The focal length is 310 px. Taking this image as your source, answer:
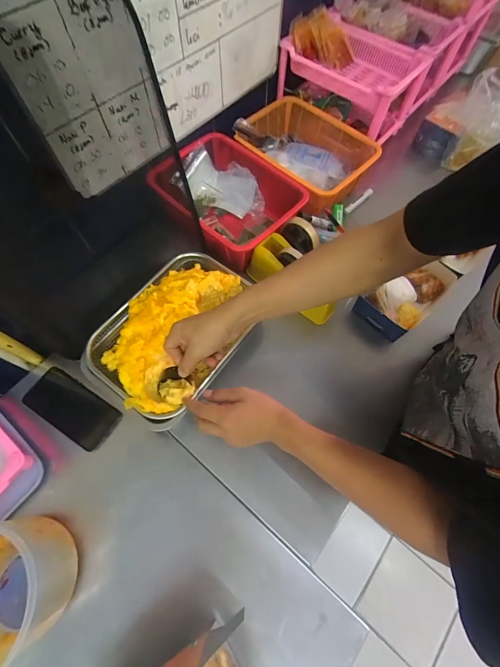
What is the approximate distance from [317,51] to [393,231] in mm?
696

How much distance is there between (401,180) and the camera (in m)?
0.872

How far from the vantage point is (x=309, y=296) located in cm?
42.6

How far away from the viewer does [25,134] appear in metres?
0.464

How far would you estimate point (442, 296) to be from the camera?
2.127ft

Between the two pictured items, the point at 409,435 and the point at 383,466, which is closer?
the point at 383,466

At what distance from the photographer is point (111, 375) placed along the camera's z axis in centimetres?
52.9

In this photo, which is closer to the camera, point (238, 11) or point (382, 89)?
point (238, 11)

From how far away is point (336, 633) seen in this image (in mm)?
446

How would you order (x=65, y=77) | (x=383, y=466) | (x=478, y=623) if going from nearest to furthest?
(x=478, y=623) → (x=383, y=466) → (x=65, y=77)

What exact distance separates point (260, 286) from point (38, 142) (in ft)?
1.372

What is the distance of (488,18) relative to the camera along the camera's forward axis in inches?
35.83

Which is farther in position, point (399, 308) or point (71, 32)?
point (399, 308)

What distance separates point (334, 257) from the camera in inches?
15.80

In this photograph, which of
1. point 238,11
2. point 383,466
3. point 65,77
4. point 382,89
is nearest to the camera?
point 383,466

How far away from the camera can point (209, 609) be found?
455mm

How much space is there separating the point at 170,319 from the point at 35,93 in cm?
36.5

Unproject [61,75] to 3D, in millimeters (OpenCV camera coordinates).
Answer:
(-268, -367, 441)

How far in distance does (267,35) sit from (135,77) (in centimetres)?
37.1

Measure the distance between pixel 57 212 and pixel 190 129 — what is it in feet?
1.081

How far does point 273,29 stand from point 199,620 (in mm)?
1129

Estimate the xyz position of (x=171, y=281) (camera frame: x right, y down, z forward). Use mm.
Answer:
(-142, -94, 559)

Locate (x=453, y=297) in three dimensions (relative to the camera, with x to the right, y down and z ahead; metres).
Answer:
(0.422, -0.075, 0.641)
